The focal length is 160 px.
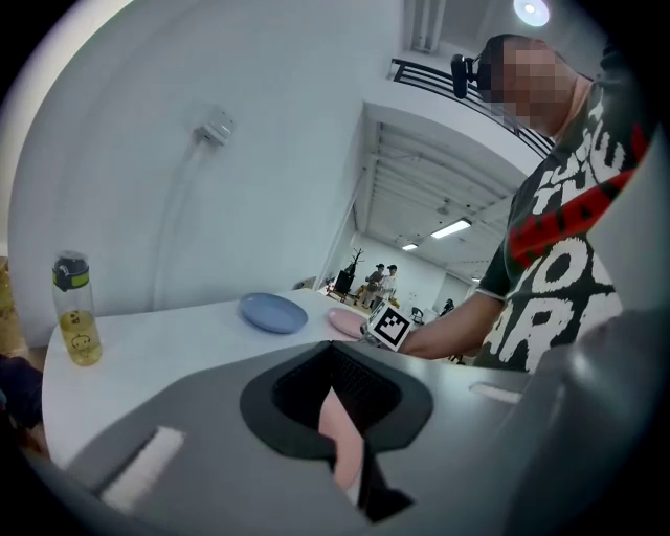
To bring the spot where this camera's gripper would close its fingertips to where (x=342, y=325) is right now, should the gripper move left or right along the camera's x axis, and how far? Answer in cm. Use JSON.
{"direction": "right", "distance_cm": 4.3}

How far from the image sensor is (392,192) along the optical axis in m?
2.679

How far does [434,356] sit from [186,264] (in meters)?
0.675

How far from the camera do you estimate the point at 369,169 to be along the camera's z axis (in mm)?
2044

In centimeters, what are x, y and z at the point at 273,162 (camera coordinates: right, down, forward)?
(-22.4, -40.3, 53.1)

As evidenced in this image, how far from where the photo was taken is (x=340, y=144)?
1.001 meters

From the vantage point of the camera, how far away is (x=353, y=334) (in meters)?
0.627

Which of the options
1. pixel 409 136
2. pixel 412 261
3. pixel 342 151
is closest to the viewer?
pixel 342 151

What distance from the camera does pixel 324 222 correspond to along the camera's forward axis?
4.621 feet

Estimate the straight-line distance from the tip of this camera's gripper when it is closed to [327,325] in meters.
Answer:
0.570

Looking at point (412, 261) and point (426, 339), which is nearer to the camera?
point (426, 339)

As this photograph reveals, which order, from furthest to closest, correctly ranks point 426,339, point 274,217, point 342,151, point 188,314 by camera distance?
point 342,151
point 274,217
point 188,314
point 426,339

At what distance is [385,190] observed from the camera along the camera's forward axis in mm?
2726

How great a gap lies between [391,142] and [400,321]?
218.2cm

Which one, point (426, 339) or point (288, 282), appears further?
point (288, 282)

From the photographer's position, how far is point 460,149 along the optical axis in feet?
3.187

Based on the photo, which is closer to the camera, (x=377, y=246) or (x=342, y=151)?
(x=342, y=151)

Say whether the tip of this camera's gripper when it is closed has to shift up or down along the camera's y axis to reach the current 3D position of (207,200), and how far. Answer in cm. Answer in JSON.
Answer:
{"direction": "up", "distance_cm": 23.9}

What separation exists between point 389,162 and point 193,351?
2632 mm

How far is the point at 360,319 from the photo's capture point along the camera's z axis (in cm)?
79.7

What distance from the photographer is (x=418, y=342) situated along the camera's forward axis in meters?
0.276

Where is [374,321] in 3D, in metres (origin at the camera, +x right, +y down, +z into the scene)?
(0.075, 0.098, 0.263)

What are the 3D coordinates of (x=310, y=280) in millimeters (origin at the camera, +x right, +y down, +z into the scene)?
(-235, 157, 1756)

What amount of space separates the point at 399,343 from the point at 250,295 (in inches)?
19.98

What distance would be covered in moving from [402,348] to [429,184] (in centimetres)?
255.8

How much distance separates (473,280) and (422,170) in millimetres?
4705

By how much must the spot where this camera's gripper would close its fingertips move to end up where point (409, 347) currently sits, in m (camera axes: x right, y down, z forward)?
(0.145, 0.105, 0.161)
